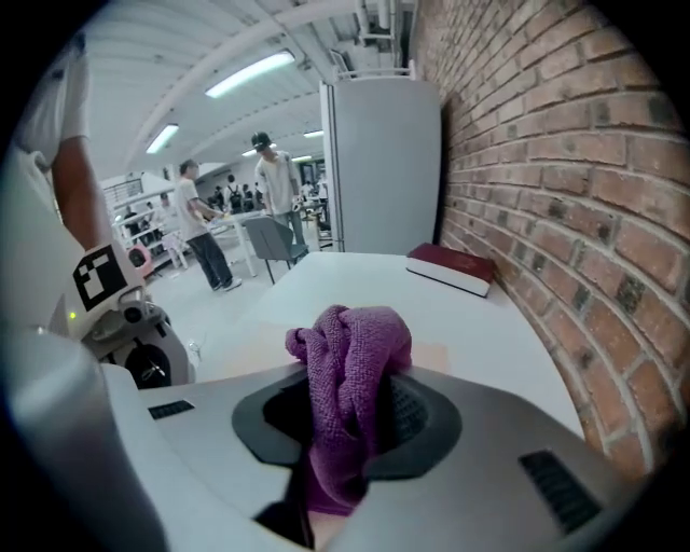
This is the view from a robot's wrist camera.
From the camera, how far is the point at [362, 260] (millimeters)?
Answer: 528 mm, roughly.
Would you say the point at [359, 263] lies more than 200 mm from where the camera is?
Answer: Yes
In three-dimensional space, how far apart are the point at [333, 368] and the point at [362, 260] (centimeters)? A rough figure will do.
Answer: Looks like 47 cm.
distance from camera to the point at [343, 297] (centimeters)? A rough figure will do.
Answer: About 37 cm.
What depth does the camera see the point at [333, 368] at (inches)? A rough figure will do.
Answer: Close to 3 in.
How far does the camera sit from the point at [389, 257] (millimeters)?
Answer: About 538 mm from the camera.
